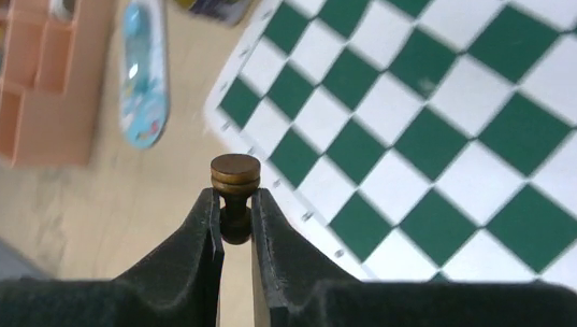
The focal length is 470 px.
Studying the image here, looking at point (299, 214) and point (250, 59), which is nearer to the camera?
point (299, 214)

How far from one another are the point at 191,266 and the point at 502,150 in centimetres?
24.2

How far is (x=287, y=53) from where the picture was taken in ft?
1.216

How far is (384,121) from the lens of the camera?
323mm

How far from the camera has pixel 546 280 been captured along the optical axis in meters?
0.267

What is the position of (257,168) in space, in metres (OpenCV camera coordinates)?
(-0.010, 0.001, 0.138)

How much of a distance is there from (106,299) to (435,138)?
0.289 meters

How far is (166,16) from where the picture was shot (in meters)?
0.465

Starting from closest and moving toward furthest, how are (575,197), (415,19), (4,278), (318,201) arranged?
1. (575,197)
2. (415,19)
3. (318,201)
4. (4,278)

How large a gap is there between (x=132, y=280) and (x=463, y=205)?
0.831 feet

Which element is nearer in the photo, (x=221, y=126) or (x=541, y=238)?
(x=541, y=238)

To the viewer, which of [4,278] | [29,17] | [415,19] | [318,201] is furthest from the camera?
[4,278]

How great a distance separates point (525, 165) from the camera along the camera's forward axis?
27.3cm

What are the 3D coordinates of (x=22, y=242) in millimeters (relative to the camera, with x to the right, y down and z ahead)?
(-393, 117, 653)

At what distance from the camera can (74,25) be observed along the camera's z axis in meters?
0.493

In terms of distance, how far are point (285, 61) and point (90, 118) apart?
0.285 metres

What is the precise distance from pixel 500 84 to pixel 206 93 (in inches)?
9.68

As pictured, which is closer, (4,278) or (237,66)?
(237,66)

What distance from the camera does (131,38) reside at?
46.9 cm

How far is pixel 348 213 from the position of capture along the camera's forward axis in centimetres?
33.8

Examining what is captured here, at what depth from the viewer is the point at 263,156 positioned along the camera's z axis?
0.385 m

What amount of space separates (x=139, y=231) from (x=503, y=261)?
34.8cm

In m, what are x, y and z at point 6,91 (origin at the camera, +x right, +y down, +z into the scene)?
(-0.322, -0.082, 0.499)
